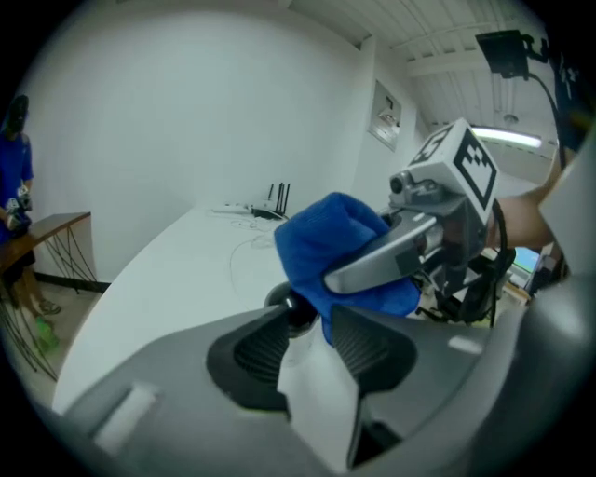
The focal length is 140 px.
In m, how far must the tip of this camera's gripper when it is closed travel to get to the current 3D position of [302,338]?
0.063

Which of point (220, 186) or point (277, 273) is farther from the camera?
point (220, 186)

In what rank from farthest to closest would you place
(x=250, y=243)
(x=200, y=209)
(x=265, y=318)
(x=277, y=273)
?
(x=200, y=209), (x=250, y=243), (x=277, y=273), (x=265, y=318)

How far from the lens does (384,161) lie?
1.092 m

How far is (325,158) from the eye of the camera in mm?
1056

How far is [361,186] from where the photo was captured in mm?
1084

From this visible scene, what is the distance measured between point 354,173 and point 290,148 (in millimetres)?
521

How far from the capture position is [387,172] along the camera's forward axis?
1.167 meters

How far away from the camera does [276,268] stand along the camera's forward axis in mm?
365

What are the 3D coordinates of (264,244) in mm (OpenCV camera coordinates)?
(-137, 27, 486)

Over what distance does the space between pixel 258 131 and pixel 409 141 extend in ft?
5.182

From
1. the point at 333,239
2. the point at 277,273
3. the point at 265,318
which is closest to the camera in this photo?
the point at 265,318

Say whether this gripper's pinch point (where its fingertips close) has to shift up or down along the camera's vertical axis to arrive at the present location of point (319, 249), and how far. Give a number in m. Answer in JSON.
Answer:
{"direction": "up", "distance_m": 0.043}

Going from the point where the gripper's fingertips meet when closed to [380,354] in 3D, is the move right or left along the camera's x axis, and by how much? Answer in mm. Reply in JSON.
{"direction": "right", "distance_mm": 26}

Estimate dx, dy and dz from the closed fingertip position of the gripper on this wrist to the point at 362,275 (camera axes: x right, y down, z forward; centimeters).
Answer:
(4.2, -2.1, 0.2)

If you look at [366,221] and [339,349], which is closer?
[339,349]

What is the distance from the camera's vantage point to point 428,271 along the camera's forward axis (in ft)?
0.399

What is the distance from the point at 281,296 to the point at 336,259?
0.224ft

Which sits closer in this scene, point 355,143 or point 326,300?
point 326,300

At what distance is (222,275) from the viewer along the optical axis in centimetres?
29.2

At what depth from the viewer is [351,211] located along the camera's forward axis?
0.107m

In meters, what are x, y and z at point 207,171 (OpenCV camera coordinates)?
(-0.614, -0.417, 0.744)

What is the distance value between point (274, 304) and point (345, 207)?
0.115m

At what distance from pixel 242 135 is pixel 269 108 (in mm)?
268

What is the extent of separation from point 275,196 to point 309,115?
0.675 m

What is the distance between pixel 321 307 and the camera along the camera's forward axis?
0.128 meters

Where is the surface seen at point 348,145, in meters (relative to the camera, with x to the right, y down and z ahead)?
(0.371, -0.751, 1.004)
